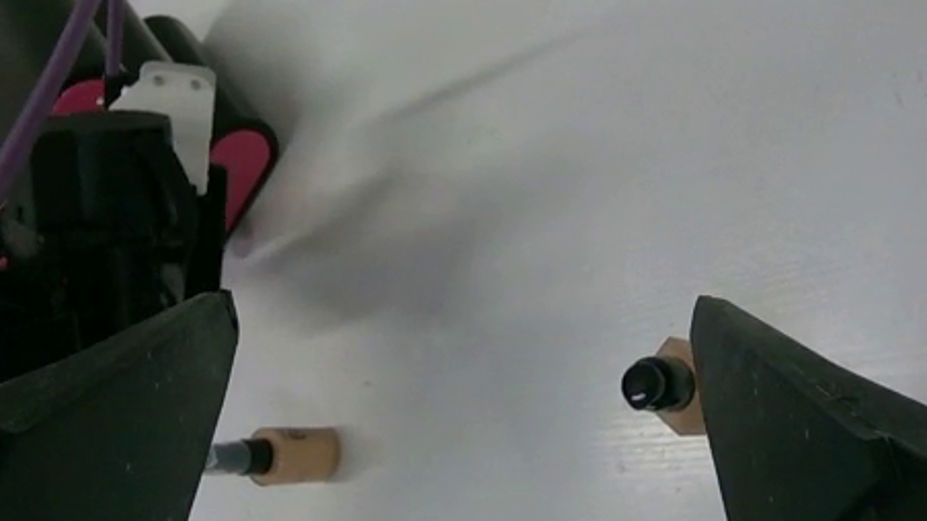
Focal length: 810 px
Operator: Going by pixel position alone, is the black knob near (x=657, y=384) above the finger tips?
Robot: no
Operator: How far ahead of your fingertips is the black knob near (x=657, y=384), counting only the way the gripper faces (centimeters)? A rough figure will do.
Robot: 7 centimeters
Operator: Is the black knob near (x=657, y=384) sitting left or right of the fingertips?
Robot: right
